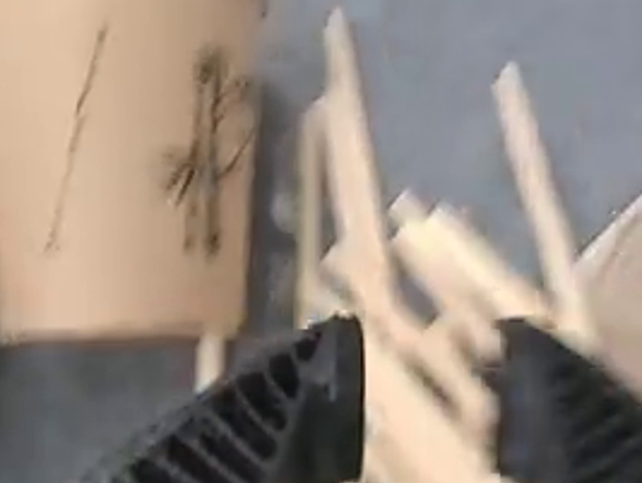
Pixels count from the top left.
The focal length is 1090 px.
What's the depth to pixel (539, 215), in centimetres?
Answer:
29.3
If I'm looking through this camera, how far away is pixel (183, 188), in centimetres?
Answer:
25.0
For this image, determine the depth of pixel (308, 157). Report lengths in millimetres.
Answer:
298
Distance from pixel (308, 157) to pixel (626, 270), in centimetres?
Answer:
9.4
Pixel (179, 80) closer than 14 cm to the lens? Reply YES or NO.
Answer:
NO
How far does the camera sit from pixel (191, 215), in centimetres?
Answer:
25.0
